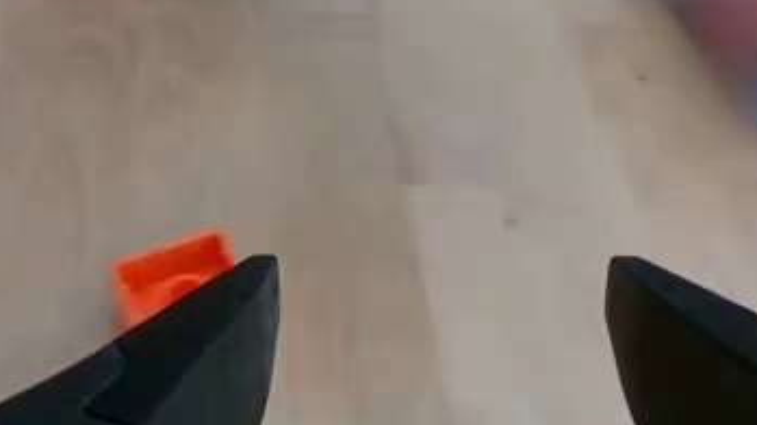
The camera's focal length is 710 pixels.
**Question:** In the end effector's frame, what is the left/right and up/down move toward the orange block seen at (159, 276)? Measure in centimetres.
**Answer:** left by 6.9 centimetres, then down by 4.0 centimetres

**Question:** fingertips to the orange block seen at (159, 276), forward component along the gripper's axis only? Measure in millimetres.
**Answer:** about 71 millimetres

